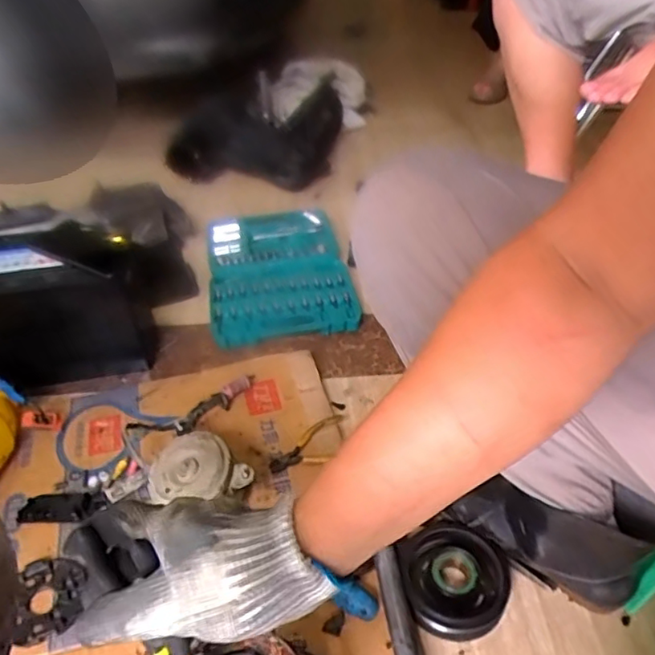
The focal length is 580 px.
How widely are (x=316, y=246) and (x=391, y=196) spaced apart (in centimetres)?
70.3

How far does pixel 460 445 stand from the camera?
0.311 m

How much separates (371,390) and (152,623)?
0.597 meters

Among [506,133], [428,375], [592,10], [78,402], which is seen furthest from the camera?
[506,133]

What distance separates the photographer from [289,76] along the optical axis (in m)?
1.770

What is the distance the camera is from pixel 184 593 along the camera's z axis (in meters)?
0.292

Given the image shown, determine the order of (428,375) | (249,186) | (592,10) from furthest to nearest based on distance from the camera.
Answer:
(249,186) > (592,10) > (428,375)

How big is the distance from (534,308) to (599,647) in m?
0.467

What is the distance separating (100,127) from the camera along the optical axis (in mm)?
1704

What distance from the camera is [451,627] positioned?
0.583 meters

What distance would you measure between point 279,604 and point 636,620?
494mm

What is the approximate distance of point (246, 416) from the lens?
80.9 centimetres

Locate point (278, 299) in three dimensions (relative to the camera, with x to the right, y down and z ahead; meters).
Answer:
(-0.085, -0.048, 1.003)

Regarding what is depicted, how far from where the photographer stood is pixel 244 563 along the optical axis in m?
0.296

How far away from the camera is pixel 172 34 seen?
1.280 meters

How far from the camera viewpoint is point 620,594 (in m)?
0.577

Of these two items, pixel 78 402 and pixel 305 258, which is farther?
pixel 305 258

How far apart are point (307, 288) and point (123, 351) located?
1.086ft

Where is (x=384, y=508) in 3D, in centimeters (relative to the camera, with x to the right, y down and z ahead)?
(3.1, 9.7, 31.2)

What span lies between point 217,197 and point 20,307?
63.9 centimetres

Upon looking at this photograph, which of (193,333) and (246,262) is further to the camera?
(246,262)

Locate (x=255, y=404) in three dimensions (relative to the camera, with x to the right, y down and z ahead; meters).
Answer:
(-0.102, 0.111, 0.827)

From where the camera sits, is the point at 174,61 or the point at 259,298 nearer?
the point at 259,298
